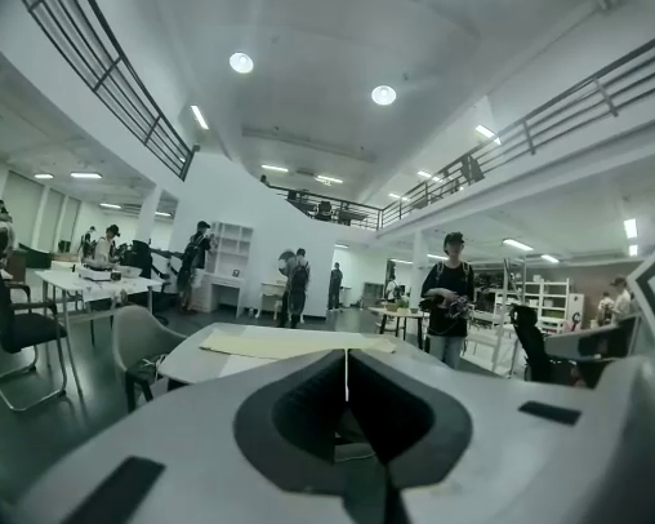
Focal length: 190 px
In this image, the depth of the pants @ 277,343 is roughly 3.0 feet.
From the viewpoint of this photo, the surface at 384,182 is 22.3 feet away.
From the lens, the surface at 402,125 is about 15.6 feet away.
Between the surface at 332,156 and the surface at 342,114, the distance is 7.6 feet.
